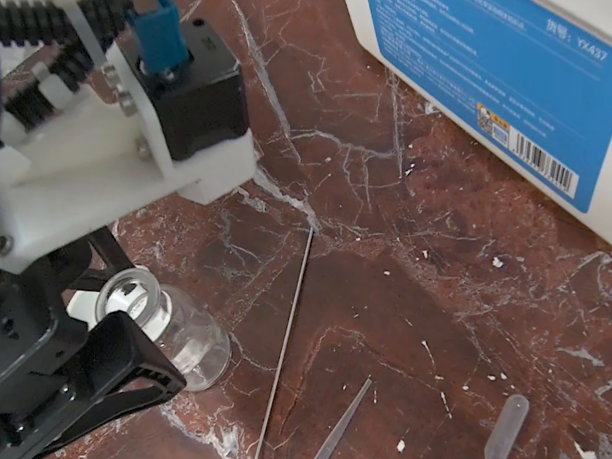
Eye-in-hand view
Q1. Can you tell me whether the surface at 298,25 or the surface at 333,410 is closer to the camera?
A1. the surface at 333,410

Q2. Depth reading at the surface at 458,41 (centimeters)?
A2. 26.6 cm

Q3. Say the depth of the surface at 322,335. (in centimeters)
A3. 29.2 cm

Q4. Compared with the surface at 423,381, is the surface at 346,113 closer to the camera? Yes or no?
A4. no

